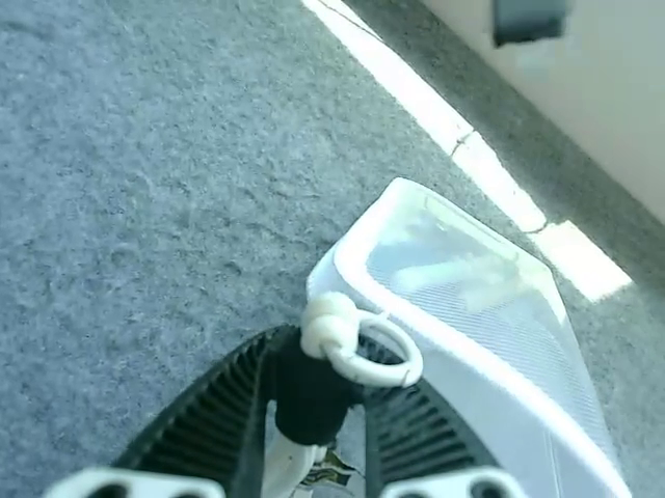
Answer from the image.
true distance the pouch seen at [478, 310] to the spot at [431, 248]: 4.7 centimeters
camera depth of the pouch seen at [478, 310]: 27.8 centimeters
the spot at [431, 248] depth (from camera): 29.3 centimeters
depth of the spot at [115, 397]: 20.2 centimeters
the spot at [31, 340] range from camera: 20.2 centimeters
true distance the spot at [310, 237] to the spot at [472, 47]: 31.7 centimeters
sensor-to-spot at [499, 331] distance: 27.6 centimeters
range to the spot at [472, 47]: 47.9 centimeters
